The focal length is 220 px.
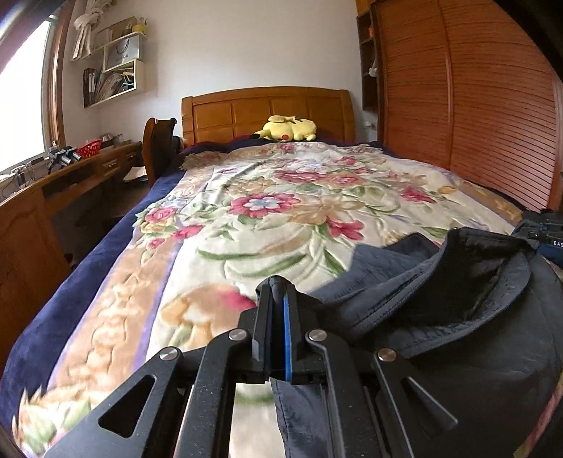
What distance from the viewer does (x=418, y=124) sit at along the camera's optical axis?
3.640 feet

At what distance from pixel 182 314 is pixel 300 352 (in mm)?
260

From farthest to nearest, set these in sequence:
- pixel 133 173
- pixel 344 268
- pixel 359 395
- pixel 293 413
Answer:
pixel 133 173 > pixel 344 268 > pixel 293 413 > pixel 359 395

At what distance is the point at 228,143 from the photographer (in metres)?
1.401

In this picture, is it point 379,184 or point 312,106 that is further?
point 312,106

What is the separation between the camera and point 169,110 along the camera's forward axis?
4.775 ft

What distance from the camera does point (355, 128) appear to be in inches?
71.10

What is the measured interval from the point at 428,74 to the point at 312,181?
3.493 feet

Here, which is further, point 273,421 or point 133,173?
point 133,173

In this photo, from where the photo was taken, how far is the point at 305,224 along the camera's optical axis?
502 mm

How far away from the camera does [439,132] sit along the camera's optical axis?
95.6 cm

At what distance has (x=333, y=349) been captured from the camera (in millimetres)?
65

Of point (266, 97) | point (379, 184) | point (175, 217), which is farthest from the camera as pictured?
point (266, 97)

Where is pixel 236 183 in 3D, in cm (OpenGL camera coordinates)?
(-16.7, 17.1, -81.6)

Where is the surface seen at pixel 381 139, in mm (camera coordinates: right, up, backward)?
(771, 699, -1508)

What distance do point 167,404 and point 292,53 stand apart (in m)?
2.050

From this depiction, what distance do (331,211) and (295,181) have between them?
0.954ft

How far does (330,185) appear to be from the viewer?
76.5 cm

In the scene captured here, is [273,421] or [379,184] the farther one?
[379,184]

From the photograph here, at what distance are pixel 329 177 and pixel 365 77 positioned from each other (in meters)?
1.429

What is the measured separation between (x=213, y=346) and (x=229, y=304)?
0.790ft

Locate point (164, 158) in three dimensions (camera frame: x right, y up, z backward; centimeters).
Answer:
(-66.1, 40.5, -110.5)

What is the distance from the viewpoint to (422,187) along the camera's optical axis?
72.3 cm
